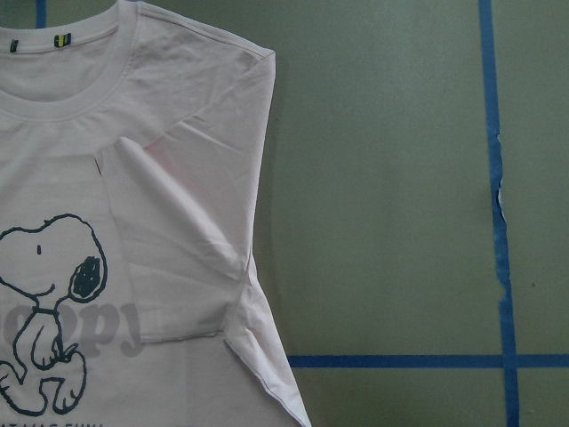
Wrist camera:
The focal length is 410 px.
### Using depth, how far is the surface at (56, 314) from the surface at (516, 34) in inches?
18.0 inches.

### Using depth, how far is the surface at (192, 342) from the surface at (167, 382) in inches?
1.5 inches.

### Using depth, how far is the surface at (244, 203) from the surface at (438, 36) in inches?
8.5 inches.

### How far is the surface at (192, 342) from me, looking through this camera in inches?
13.5 inches.

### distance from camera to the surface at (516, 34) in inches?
13.3 inches.

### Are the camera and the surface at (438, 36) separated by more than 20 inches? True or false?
False.

